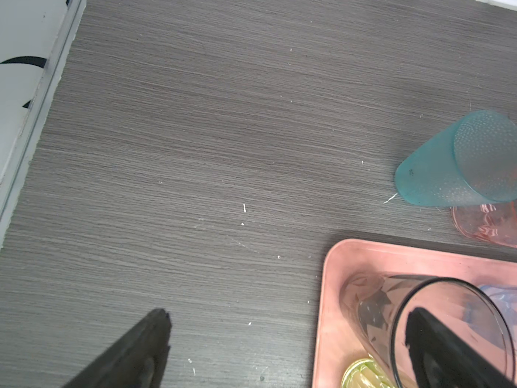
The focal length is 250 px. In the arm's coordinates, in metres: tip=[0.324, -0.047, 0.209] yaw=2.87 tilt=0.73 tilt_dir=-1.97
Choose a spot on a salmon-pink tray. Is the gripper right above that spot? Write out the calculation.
Salmon-pink tray: pixel (355, 255)
Where the gripper would land: (264, 276)
Error right in the picture ≈ 0.107 m
Error up in the picture ≈ 0.021 m
Picture right, in the arm's axes = (cos(yaw), sin(yaw)) = (cos(2.87), sin(2.87)) = (-0.963, 0.268)
Picture up, in the arm's axes = (-sin(yaw), cos(yaw)) = (-0.268, -0.963)
Move = error right * picture right + error up * picture up = 0.107 * (-0.963, 0.268) + 0.021 * (-0.268, -0.963) = (-0.109, 0.008) m
Target = tip + move = (0.324, -0.047) + (-0.109, 0.008) = (0.215, -0.039) m
Distance to move = sqrt((-0.109)^2 + 0.008^2) = 0.109 m
Lined up (within 0.02 m)? 0.109 >= 0.02, so no
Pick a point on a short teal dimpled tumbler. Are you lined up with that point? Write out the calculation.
Short teal dimpled tumbler: pixel (470, 166)
Where the gripper would land: (264, 276)
Error right in the picture ≈ 0.171 m
Error up in the picture ≈ 0.090 m
Picture right, in the arm's axes = (cos(yaw), sin(yaw)) = (cos(2.87), sin(2.87)) = (-0.963, 0.268)
Picture up, in the arm's axes = (-sin(yaw), cos(yaw)) = (-0.268, -0.963)
Move = error right * picture right + error up * picture up = 0.171 * (-0.963, 0.268) + 0.090 * (-0.268, -0.963) = (-0.189, -0.041) m
Target = tip + move = (0.324, -0.047) + (-0.189, -0.041) = (0.135, -0.088) m
Distance to move = sqrt((-0.189)^2 + (-0.041)^2) = 0.193 m
Lined up (within 0.02 m)? 0.193 >= 0.02, so no
